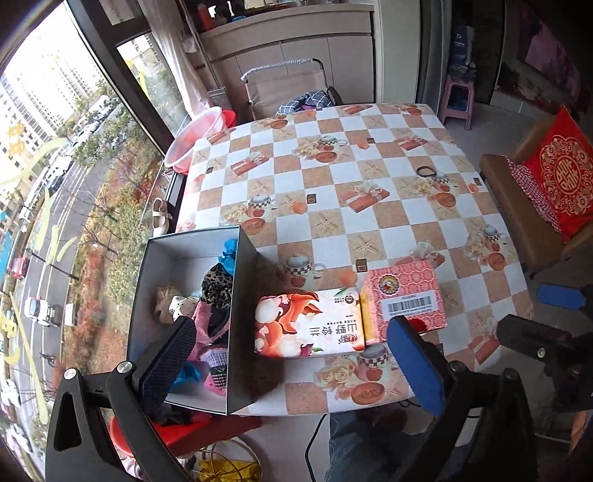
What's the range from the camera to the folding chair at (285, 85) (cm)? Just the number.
92.1
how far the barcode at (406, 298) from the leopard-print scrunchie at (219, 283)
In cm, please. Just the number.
28.3
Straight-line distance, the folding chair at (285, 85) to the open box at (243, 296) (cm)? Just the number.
108.0
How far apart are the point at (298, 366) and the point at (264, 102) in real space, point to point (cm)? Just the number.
116.1
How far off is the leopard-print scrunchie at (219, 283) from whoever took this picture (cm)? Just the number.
36.4
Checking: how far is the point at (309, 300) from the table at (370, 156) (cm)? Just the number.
38.2
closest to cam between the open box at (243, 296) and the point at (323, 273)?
open box at (243, 296)
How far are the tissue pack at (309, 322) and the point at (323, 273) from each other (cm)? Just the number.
11.7
